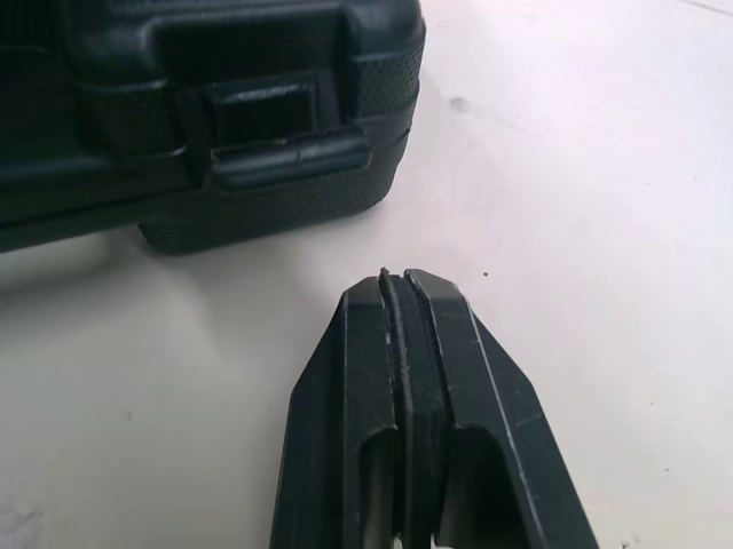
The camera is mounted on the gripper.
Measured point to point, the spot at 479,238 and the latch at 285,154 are 7 cm apart.
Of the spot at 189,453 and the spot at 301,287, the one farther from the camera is the spot at 301,287.
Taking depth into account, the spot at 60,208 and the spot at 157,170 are 2 cm apart.
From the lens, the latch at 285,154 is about 10 cm away.
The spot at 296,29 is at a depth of 8 cm.
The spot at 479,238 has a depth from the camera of 13 cm.
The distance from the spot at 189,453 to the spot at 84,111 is 7 cm.
